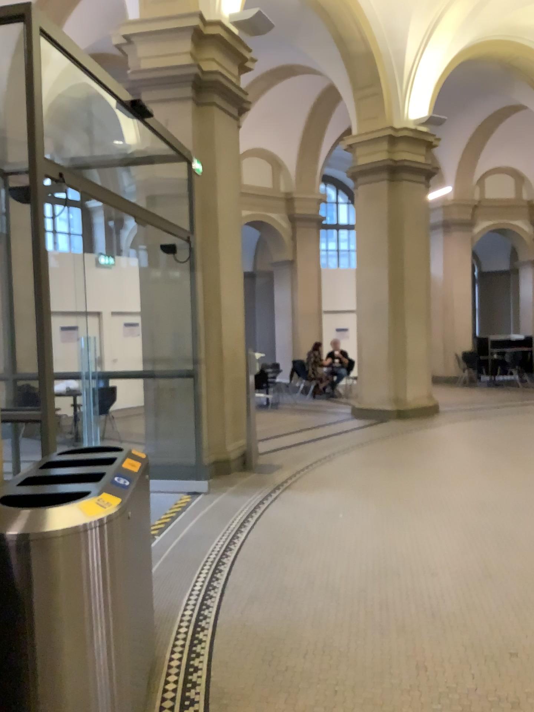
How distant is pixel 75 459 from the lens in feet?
8.59

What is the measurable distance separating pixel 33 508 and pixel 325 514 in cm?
331

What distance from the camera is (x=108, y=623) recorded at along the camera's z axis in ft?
6.46

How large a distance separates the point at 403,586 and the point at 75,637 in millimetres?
2237

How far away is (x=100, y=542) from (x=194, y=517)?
3.09 metres

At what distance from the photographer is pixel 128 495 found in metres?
2.44

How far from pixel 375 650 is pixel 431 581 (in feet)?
2.88

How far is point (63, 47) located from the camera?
11.4ft

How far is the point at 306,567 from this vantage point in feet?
12.7

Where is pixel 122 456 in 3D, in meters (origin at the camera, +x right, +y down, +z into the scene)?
(-0.65, 0.46, 2.69)

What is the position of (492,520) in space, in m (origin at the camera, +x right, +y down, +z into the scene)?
(1.72, 1.28, 4.62)

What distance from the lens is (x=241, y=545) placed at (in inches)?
169

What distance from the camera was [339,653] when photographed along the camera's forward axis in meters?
2.84

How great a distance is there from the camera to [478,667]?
2723 mm

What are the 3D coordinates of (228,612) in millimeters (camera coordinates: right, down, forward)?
(-219, 1408, 3281)

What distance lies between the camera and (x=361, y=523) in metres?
4.66
